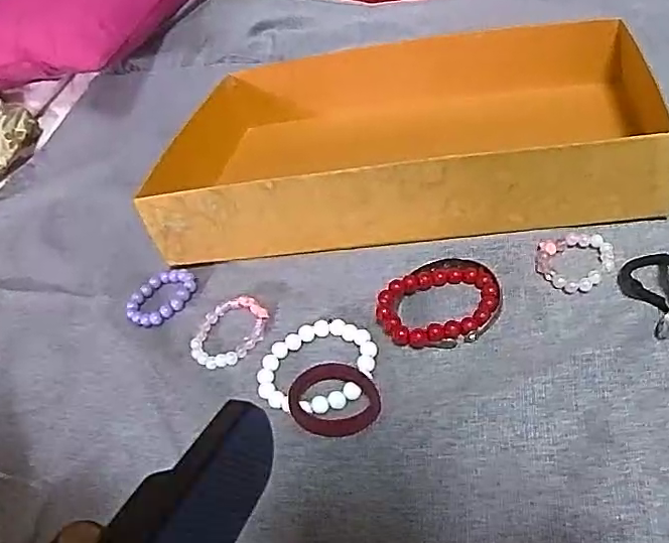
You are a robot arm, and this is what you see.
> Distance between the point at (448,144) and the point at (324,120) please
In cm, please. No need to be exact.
Somewhere around 14 cm.
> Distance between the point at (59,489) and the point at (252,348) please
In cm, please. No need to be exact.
Somewhere around 16 cm.
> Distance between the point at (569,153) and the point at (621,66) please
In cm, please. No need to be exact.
Somewhere around 20 cm.
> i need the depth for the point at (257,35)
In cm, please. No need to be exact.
I'd estimate 76 cm.
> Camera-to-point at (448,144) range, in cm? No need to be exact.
48 cm from the camera.
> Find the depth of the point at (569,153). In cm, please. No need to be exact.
Roughly 33 cm from the viewpoint.
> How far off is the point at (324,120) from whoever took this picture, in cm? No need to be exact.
That's 56 cm.
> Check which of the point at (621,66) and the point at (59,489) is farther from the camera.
The point at (621,66), it's more distant.
